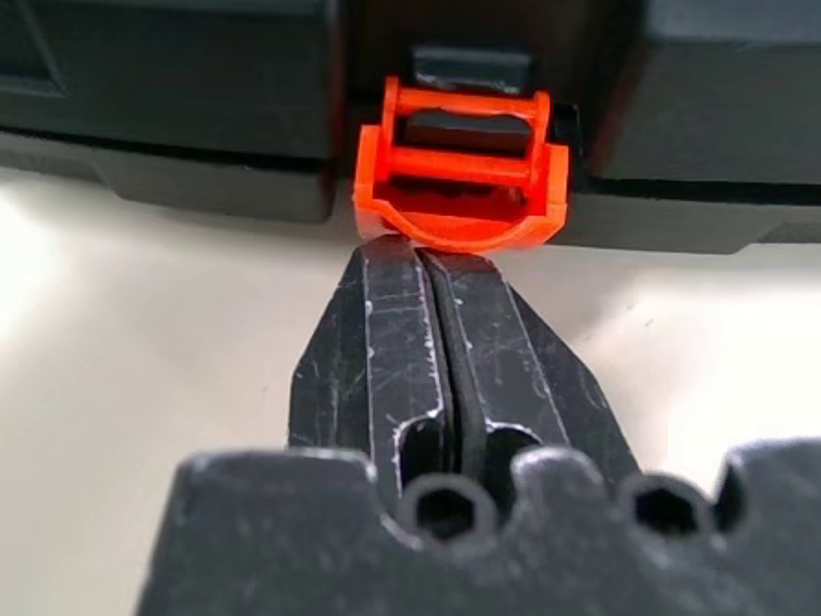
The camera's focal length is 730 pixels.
The latch located at (460,166) measures 0.029 metres across.
